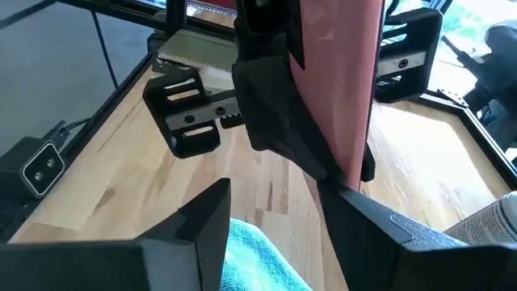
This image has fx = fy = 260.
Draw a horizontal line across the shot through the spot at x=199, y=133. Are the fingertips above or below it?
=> below
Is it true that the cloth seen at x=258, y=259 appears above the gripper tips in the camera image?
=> no
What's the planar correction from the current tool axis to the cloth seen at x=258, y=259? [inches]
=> 0.4 to the left, 6.3 down
